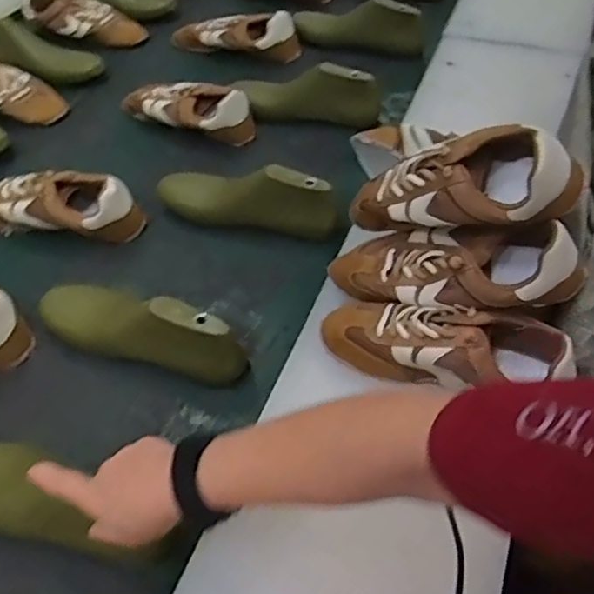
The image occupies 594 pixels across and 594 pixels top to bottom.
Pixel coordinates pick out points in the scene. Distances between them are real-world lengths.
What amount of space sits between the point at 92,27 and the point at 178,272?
25.26 inches

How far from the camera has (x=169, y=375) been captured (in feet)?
2.265

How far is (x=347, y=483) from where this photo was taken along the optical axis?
0.375 meters

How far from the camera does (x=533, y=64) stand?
3.223ft

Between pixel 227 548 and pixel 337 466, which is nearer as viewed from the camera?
pixel 337 466

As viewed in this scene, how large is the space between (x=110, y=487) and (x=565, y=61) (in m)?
0.922

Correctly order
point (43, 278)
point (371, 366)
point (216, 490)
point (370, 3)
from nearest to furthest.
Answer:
point (216, 490)
point (371, 366)
point (43, 278)
point (370, 3)

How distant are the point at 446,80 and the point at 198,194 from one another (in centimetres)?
46.3

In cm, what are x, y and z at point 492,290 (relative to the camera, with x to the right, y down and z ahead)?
(17.8, -0.6, 55.4)

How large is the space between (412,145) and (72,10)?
0.838 meters

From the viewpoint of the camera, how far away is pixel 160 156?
1030 millimetres

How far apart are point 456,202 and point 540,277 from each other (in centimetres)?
10.1

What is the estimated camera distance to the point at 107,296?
0.678 m

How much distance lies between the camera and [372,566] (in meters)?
0.487

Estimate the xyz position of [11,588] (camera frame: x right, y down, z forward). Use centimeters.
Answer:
(-24.4, 24.9, 56.8)

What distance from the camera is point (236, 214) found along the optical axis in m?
0.799

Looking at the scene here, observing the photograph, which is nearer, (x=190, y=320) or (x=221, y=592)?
(x=221, y=592)

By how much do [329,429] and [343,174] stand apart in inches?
26.73

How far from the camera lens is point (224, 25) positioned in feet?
3.602

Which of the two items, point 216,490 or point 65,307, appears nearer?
point 216,490

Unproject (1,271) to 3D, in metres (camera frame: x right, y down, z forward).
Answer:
(-0.380, -0.034, 0.837)

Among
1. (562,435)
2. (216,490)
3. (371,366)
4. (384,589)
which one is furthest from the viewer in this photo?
(371,366)

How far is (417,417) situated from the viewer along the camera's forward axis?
1.162ft
